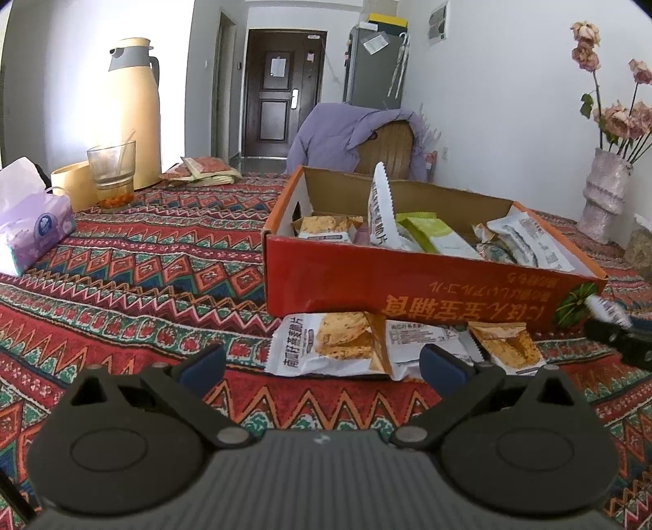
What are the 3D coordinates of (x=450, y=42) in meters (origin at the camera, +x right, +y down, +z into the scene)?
(0.866, -1.563, 1.504)

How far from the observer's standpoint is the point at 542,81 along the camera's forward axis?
0.801m

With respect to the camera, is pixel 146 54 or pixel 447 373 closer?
pixel 447 373

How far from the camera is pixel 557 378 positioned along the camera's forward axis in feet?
0.225

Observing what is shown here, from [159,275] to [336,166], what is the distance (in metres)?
0.985

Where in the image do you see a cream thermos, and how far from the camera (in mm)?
(131,110), 418 mm

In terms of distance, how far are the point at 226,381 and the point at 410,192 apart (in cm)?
33.8

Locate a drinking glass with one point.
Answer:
[112, 171]

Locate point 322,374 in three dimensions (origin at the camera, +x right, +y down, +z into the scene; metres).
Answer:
(-0.001, 0.066, 0.189)

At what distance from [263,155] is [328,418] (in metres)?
4.773

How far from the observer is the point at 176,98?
2.100 meters

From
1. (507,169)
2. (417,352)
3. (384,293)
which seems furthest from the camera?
(507,169)

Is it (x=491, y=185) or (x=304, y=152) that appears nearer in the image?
(x=304, y=152)

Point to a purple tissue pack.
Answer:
(33,228)

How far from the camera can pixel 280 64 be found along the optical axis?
3.768m

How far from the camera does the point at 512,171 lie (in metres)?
1.112

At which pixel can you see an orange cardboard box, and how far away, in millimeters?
(408, 285), 210 millimeters

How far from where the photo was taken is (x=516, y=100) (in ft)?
3.281

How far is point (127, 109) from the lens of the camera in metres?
0.413

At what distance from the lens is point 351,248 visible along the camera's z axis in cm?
19.5

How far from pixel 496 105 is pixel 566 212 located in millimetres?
708
